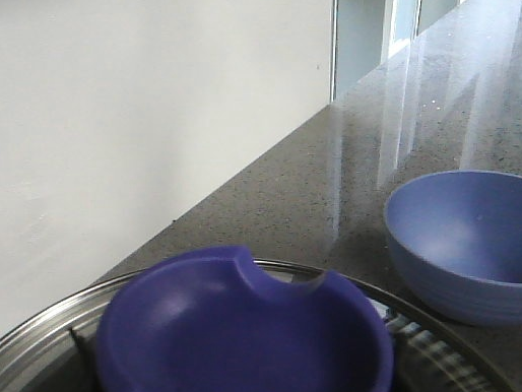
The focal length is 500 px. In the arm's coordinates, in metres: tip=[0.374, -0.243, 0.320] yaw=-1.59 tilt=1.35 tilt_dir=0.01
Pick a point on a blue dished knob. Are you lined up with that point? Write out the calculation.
Blue dished knob: pixel (244, 363)
Where the gripper would land if lowered straight down: (241, 362)
Error right in the picture ≈ 0.001 m
Error up in the picture ≈ -0.008 m
Picture right, in the arm's axes = (cos(yaw), sin(yaw)) = (cos(-1.59), sin(-1.59)) = (-0.019, -1.000)
Picture up, in the arm's axes = (-sin(yaw), cos(yaw)) = (1.000, -0.019)
Move = error right * picture right + error up * picture up = 0.001 * (-0.019, -1.000) + (-0.008) * (1.000, -0.019) = (-0.008, -0.001) m
New position = tip + move = (0.374, -0.243) + (-0.008, -0.001) = (0.366, -0.244) m
Distance to move = sqrt((-0.008)^2 + (-0.001)^2) = 0.008 m
Lined up (within 0.02 m)? 0.008 < 0.02, so yes
